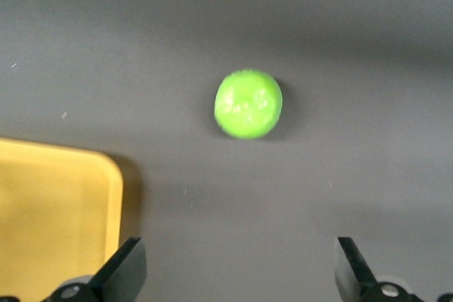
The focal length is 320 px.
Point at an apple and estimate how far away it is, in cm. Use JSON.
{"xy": [249, 104], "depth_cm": 30.8}
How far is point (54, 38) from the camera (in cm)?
37.0
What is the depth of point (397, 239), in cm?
39.2
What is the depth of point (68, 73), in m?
0.375
